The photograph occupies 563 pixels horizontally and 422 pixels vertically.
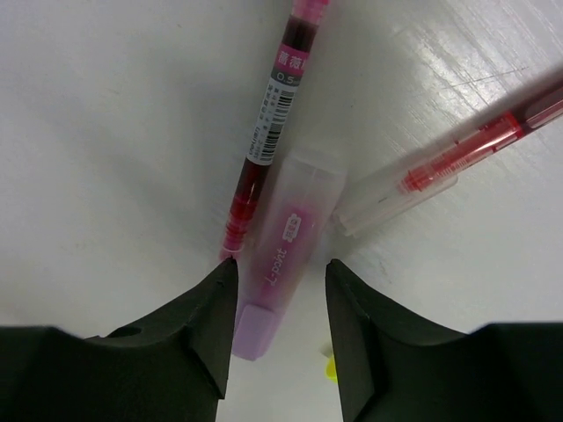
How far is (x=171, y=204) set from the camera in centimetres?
15.0

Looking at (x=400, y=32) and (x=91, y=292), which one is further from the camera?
(x=91, y=292)

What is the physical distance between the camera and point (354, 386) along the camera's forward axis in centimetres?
8.6

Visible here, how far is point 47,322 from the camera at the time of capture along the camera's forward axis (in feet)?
0.73

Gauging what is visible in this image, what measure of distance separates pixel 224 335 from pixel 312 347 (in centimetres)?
8.9

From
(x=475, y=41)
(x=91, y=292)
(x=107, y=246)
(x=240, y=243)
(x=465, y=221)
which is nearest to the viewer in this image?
(x=475, y=41)

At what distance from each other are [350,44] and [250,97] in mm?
37

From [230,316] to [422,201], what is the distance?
8.2cm

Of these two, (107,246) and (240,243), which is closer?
(240,243)

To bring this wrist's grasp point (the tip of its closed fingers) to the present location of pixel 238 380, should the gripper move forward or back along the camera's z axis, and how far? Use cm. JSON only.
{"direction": "forward", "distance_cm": 6.9}

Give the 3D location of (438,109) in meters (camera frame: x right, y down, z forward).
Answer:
(0.048, -0.034, 0.110)

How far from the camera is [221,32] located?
109 mm

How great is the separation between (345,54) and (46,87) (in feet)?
0.37

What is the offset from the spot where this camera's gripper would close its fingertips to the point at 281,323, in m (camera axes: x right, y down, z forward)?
(-0.001, 0.035, 0.032)

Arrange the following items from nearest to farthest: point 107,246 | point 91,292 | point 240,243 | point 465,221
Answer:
1. point 465,221
2. point 240,243
3. point 107,246
4. point 91,292

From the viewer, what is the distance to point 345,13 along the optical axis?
0.10 metres

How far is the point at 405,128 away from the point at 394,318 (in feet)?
0.21

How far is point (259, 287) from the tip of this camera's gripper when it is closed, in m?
0.01

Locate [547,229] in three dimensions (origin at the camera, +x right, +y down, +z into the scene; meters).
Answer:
(0.096, 0.005, 0.126)

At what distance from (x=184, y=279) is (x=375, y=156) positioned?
112mm

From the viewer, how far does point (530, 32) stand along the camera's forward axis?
95 mm

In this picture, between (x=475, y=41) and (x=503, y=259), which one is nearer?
(x=475, y=41)

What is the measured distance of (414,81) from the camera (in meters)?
0.11

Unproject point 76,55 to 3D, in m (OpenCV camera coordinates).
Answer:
(-0.075, -0.057, 0.122)

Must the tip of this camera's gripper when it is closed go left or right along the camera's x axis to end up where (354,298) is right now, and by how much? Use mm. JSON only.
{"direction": "right", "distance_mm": 22}

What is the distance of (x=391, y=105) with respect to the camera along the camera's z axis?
0.369 feet

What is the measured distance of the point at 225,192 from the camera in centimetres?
14.2
